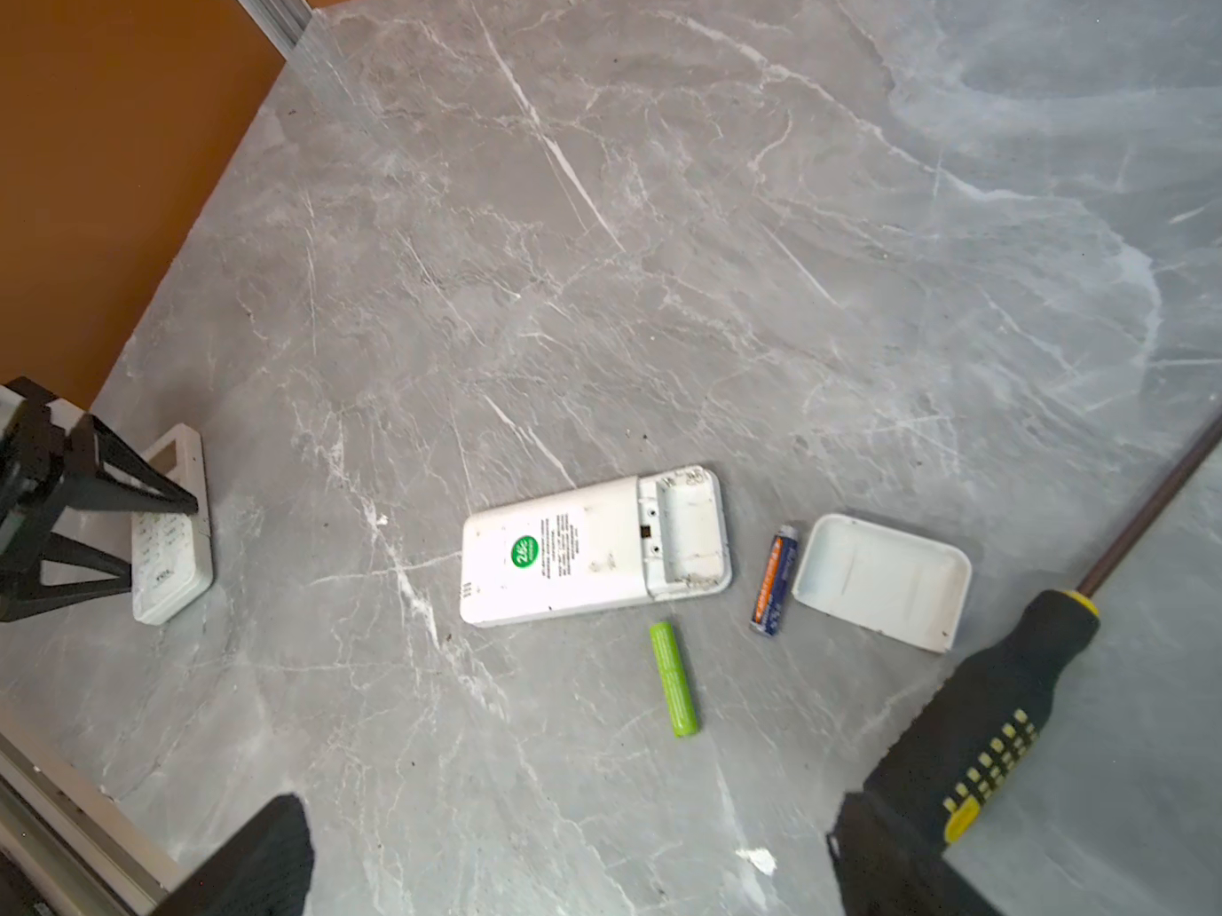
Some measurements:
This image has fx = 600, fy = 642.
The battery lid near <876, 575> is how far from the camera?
231mm
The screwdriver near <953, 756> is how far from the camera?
180mm
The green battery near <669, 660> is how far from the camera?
247mm
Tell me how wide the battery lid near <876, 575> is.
37mm
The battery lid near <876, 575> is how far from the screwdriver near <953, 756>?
67mm
